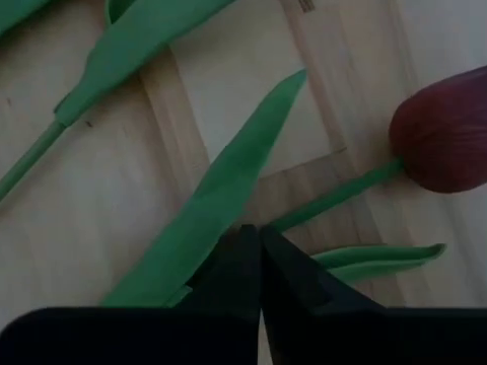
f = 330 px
[request] Estimate how far the green leaf at pixel 206,217 sits to the left or right of the gripper tips.
[reply] 1.8 centimeters left.
[request] Tell me the sideways distance I'd have to cover to line up with the dark maroon tulip at pixel 469,122.
A) 5.0 centimeters left
B) 5.0 centimeters right
[reply] B)
[request] Which way, up or down in the wrist camera picture, should the jaws move so they point straight at the dark maroon tulip at pixel 469,122?
A) down
B) up
[reply] B)
